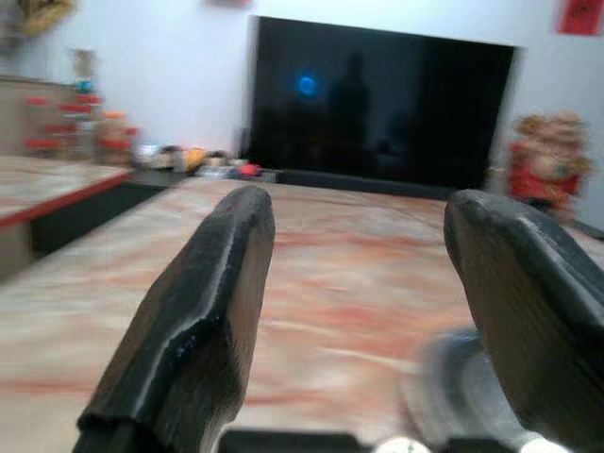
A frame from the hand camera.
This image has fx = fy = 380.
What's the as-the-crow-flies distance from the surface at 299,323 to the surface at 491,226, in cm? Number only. 30.9
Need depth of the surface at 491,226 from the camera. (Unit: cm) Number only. 7.4
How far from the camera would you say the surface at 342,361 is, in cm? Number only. 31.0
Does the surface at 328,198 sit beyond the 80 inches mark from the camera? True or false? false
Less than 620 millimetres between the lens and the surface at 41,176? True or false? false
